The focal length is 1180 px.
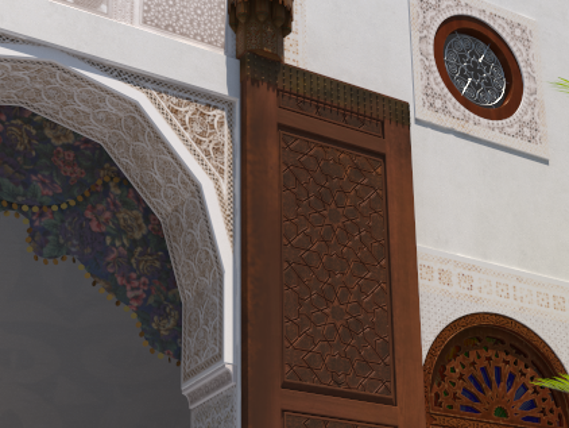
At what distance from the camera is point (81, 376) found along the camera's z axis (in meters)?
5.41

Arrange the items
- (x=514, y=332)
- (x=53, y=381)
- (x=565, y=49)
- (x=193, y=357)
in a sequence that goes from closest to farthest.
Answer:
(x=193, y=357), (x=514, y=332), (x=565, y=49), (x=53, y=381)

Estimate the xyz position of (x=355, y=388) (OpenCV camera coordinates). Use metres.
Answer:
(0.19, 0.48, 3.22)

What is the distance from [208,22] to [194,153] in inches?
17.1

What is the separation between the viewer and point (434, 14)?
405cm

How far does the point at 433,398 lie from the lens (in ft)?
11.3

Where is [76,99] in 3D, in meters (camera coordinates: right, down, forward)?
(-0.57, -0.31, 3.33)

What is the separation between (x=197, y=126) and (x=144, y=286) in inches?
18.8

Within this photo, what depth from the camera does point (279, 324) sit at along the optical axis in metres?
3.17

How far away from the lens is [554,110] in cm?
420

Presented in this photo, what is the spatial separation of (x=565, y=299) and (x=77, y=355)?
2481mm

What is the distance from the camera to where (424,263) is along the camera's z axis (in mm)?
3601

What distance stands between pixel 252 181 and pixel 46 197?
0.58m

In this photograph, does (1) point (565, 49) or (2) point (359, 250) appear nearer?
(2) point (359, 250)

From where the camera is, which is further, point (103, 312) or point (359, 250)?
point (103, 312)

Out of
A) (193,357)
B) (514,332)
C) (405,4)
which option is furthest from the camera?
(405,4)

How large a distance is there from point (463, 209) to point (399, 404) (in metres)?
0.79

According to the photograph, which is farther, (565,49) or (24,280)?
(24,280)

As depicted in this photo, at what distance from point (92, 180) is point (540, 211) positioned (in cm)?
150

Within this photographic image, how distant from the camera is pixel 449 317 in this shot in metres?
3.57

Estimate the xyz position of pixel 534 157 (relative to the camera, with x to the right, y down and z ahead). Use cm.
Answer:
(85, -19, 405)

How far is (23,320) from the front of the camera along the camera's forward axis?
5373mm

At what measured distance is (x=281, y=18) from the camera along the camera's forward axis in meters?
3.53
